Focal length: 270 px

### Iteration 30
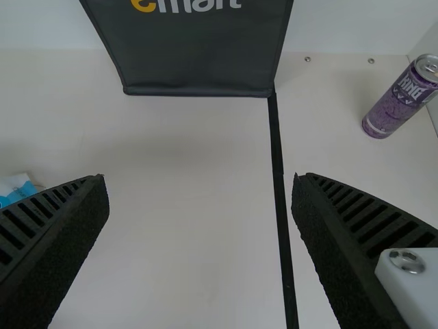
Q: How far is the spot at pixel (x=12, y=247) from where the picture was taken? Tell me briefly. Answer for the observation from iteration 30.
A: Somewhere near 0.070 m.

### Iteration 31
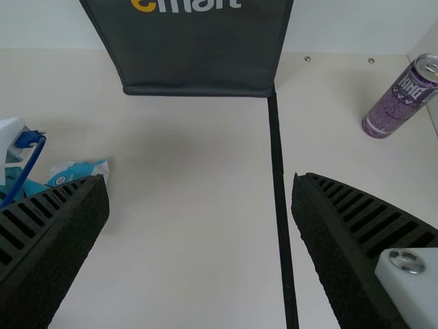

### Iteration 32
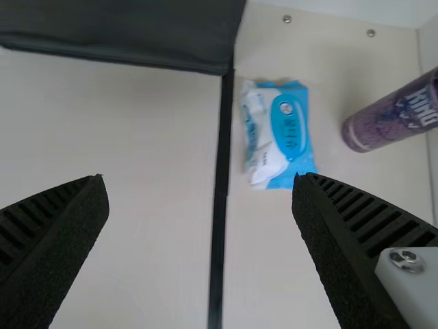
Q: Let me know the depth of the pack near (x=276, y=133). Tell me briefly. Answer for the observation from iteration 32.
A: That's 0.310 m.
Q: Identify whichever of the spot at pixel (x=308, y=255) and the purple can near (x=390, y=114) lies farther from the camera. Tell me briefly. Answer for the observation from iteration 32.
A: The spot at pixel (x=308, y=255), I'd say.
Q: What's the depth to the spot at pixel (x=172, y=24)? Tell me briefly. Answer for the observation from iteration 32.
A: Looks like 0.294 m.
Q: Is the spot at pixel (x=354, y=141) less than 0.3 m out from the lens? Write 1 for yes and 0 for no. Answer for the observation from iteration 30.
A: 0
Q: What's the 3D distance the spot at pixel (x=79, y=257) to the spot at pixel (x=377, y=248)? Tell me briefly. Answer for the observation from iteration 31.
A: I get 0.091 m.
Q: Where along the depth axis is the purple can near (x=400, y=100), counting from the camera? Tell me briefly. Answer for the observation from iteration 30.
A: Estimated at 0.409 m.
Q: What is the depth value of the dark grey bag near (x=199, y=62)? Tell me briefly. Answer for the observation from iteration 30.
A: I'd say 0.470 m.
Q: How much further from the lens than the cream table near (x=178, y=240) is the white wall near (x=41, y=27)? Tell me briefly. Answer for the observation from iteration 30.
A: About 0.125 m further away.
